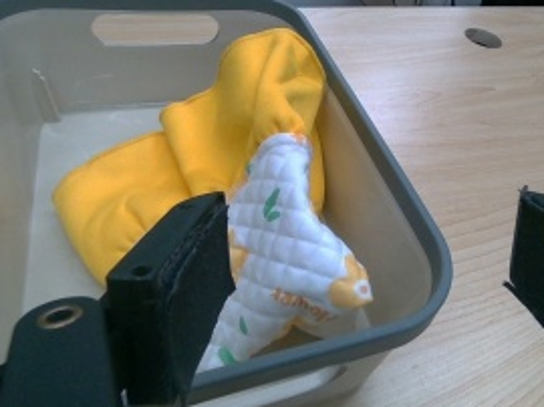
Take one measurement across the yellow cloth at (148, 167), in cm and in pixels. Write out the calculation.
Real size ≈ 15.7 cm
Edge pixels: (53, 199), (317, 113)
Size in the image = √((317 - 53)² + (199 - 113)²) = 278 px
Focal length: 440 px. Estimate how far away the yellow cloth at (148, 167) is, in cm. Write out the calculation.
Depth = focal length · real size / size in the image = 440 · 15.7 / 278 = 24.8 cm
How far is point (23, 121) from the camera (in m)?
0.276
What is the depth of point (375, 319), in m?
0.227
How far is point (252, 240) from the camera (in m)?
0.201
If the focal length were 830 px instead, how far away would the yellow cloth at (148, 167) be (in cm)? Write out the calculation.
Depth = focal length · real size / size in the image = 830 · 15.7 / 278 = 46.9 cm
